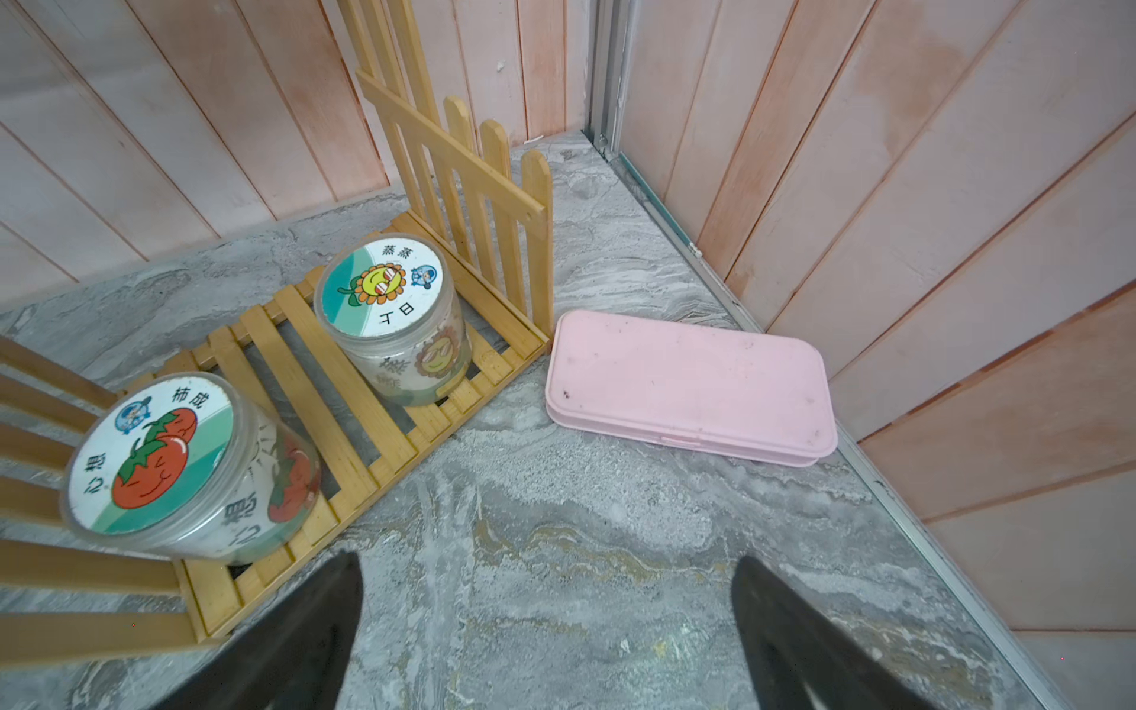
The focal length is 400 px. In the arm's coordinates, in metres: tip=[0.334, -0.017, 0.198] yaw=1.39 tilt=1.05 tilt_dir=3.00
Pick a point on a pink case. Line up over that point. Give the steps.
Pink case: pixel (696, 388)
Where the gripper would land: (565, 612)
Gap right in the image ≈ 0.099 m
Gap up in the image ≈ 0.131 m
Image right, in the arm's axes = (cos(yaw), sin(yaw)) = (cos(1.39), sin(1.39)) = (0.180, 0.984)
Image up, in the arm's axes = (-sin(yaw), cos(yaw)) = (-0.984, 0.180)
Move = gap right · image right + gap up · image up = 0.099 · (0.180, 0.984) + 0.131 · (-0.984, 0.180) = (-0.111, 0.121) m
New position = tip + move = (0.334, -0.017) + (-0.111, 0.121) = (0.223, 0.104) m
Distance to move = √((-0.111)² + 0.121²) = 0.164 m
Lined up to begin with (within 0.02 m)? 0.164 ≥ 0.02, so no
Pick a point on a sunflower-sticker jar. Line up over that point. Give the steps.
Sunflower-sticker jar: pixel (388, 309)
Where the gripper would land: (565, 612)
Gap right in the image ≈ -0.101 m
Gap up in the image ≈ 0.141 m
Image right, in the arm's axes = (cos(yaw), sin(yaw)) = (cos(1.39), sin(1.39)) = (0.180, 0.984)
Image up, in the arm's axes = (-sin(yaw), cos(yaw)) = (-0.984, 0.180)
Move = gap right · image right + gap up · image up = -0.101 · (0.180, 0.984) + 0.141 · (-0.984, 0.180) = (-0.157, -0.074) m
New position = tip + move = (0.334, -0.017) + (-0.157, -0.074) = (0.177, -0.091) m
Distance to move = √((-0.157)² + (-0.074)²) = 0.174 m
Lined up to begin with (within 0.02 m)? 0.174 ≥ 0.02, so no
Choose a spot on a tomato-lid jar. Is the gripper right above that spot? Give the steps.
Tomato-lid jar: pixel (195, 477)
Where the gripper would land: (565, 612)
Gap right in the image ≈ -0.175 m
Gap up in the image ≈ 0.047 m
Image right, in the arm's axes = (cos(yaw), sin(yaw)) = (cos(1.39), sin(1.39)) = (0.180, 0.984)
Image up, in the arm's axes = (-sin(yaw), cos(yaw)) = (-0.984, 0.180)
Move = gap right · image right + gap up · image up = -0.175 · (0.180, 0.984) + 0.047 · (-0.984, 0.180) = (-0.078, -0.164) m
New position = tip + move = (0.334, -0.017) + (-0.078, -0.164) = (0.256, -0.181) m
Distance to move = √((-0.078)² + (-0.164)²) = 0.182 m
Lined up (within 0.02 m)? 0.182 ≥ 0.02, so no
